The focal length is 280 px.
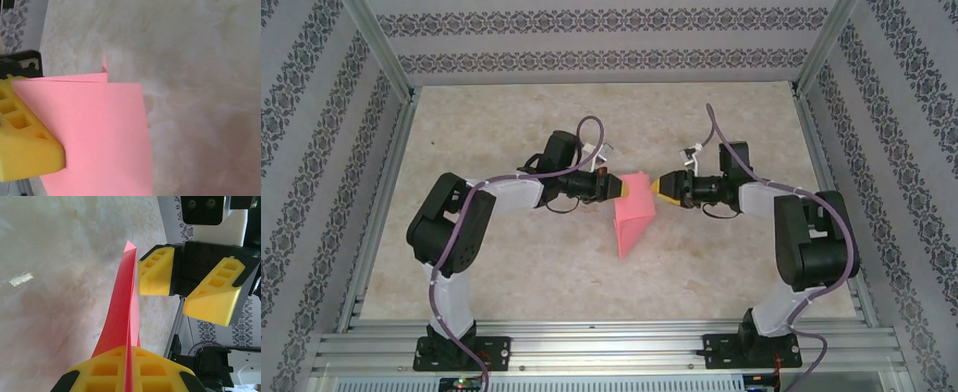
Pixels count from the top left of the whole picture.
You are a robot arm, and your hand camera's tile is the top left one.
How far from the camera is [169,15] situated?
0.806 ft

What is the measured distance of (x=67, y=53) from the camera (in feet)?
1.555

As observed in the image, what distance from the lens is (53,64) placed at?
1.770ft

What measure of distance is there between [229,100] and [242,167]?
0.041 m

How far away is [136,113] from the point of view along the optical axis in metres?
0.093

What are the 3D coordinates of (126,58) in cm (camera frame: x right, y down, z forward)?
(-0.5, -4.1, 29.9)

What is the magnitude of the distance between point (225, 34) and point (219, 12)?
0.019 meters

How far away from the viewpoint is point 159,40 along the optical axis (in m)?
0.253

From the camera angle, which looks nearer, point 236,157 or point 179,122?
point 236,157

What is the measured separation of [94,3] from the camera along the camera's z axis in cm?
40.4

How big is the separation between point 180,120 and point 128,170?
115 mm

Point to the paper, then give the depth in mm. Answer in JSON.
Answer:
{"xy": [107, 159], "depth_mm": 112}

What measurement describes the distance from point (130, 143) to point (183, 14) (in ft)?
0.525

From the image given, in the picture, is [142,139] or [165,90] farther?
[165,90]

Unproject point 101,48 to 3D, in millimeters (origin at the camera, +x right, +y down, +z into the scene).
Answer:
(-37, -61, 357)

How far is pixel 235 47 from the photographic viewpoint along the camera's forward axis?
7.18 inches

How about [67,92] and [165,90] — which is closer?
[67,92]

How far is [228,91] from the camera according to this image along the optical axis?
0.181m
